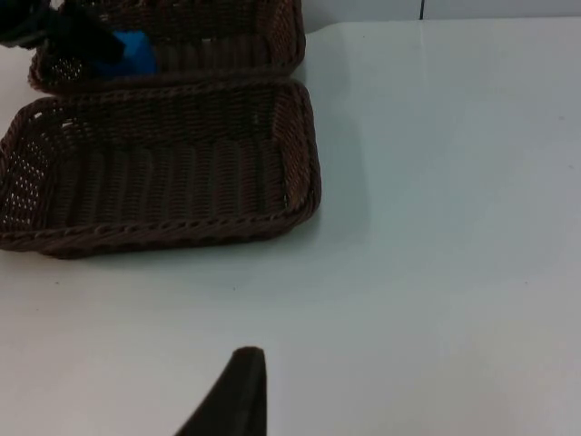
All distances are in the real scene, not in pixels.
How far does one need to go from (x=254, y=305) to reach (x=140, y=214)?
148mm

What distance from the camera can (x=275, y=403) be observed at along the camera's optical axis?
0.408 m

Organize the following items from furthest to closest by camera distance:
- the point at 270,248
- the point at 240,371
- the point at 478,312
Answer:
the point at 270,248 > the point at 478,312 > the point at 240,371

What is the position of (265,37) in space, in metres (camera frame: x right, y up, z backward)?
(-0.030, 0.245, -0.693)

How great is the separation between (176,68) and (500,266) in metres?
0.436

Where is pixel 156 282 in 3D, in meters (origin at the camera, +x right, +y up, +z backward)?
(-0.117, -0.043, -0.487)

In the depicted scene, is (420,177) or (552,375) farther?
(420,177)

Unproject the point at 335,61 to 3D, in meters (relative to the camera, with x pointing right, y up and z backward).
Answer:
(0.057, 0.213, -0.684)

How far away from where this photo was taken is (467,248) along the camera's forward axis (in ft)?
1.589

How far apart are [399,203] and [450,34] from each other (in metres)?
0.299

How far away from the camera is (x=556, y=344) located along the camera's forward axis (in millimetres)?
421

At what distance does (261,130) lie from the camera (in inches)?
22.79

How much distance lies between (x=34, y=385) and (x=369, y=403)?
0.844ft

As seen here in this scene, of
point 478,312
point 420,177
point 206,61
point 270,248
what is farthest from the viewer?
point 206,61

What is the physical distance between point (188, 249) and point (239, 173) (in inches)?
3.72

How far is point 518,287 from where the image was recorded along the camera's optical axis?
455mm

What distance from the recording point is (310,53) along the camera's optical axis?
0.699 m

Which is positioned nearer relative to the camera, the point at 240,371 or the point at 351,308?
the point at 240,371

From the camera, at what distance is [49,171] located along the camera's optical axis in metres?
0.561

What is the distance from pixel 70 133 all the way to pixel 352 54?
0.346 metres

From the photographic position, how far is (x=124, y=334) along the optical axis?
45.6 cm

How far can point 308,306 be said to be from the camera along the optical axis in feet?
1.504

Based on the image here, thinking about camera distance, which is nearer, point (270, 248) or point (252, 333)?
point (252, 333)
